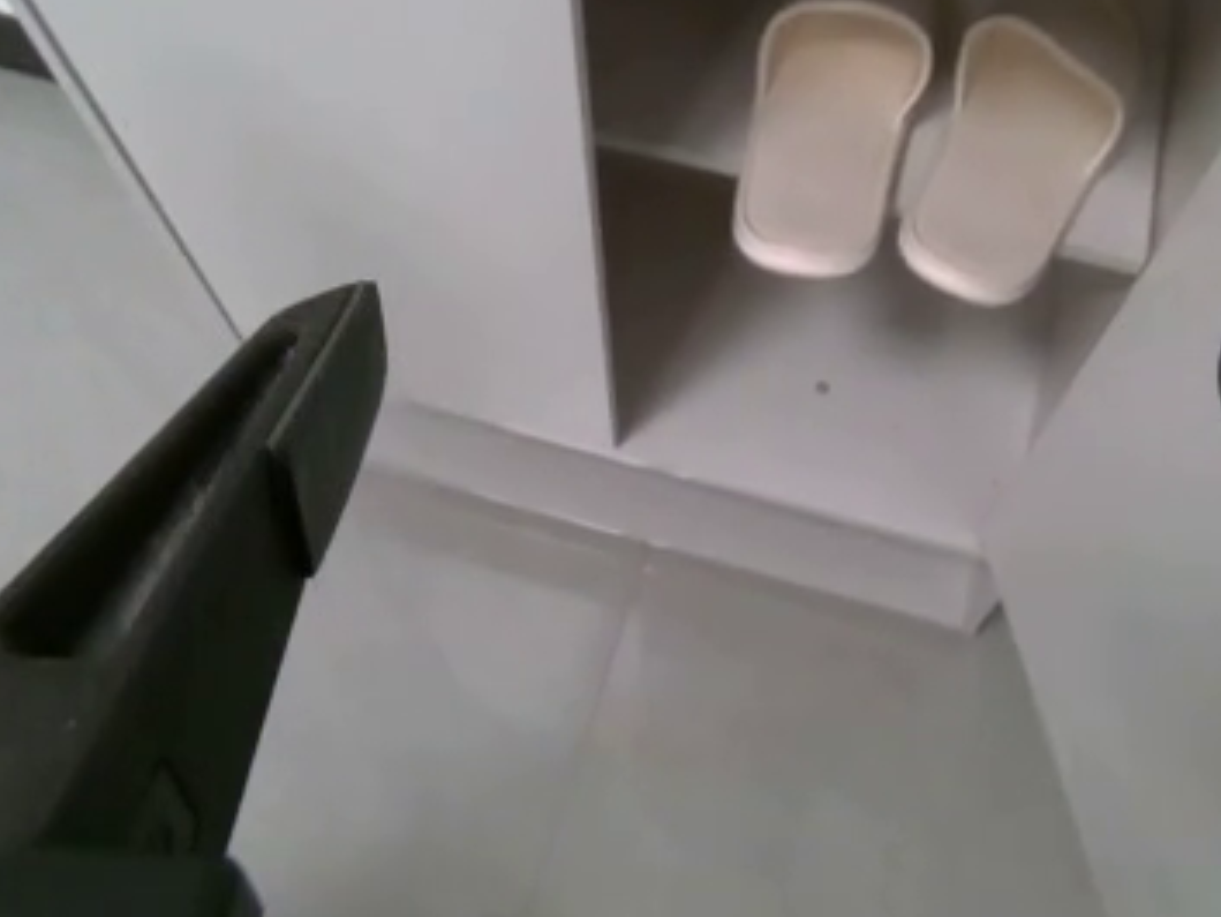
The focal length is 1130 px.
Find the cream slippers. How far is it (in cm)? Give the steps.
Location: (824, 140)
Edge pixels: (759, 100), (909, 124)
Span in pixels = √((909 − 759)² + (124 − 100)²) = 152 px
Actual span ≈ 8.6 cm
Distance from the camera = focal length × actual span / span in pixels = 1130 × 8.6 / 152 = 63.9 cm
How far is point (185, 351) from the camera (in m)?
1.01
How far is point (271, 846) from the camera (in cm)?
83.6
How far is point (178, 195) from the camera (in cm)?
63.2
